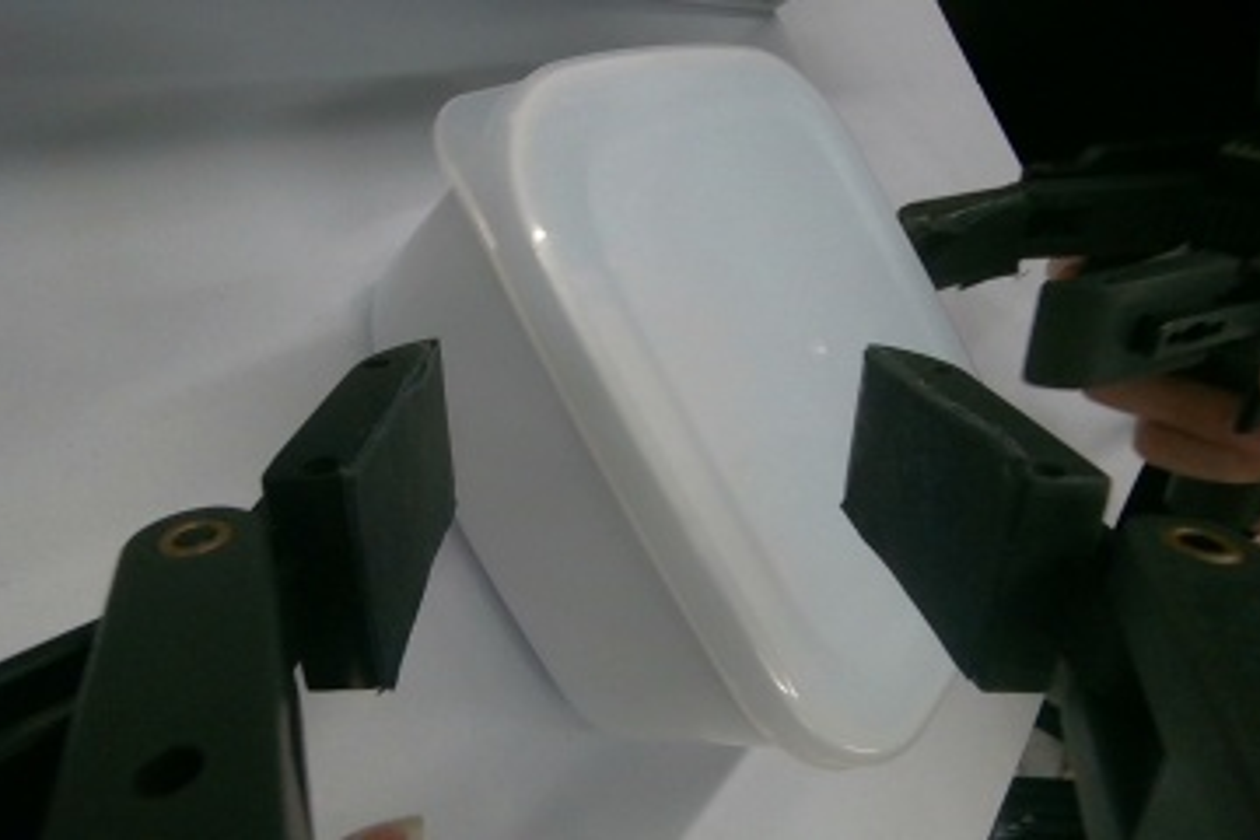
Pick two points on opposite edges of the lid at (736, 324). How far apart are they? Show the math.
Physical span ≈ 12.4 cm
Edge pixels: (595, 57), (936, 701)
Span in the image = √((936 - 595)² + (701 - 57)²) = 729 px
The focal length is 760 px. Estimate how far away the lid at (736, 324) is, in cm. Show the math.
Depth = focal length × physical span / span in the image = 760 × 12.4 / 729 = 12.9 cm
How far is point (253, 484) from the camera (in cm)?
13.2
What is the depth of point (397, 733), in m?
0.14
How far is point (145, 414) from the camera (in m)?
0.12
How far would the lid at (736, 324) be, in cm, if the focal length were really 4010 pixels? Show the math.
Depth = focal length × physical span / span in the image = 4010 × 12.4 / 729 = 68.2 cm
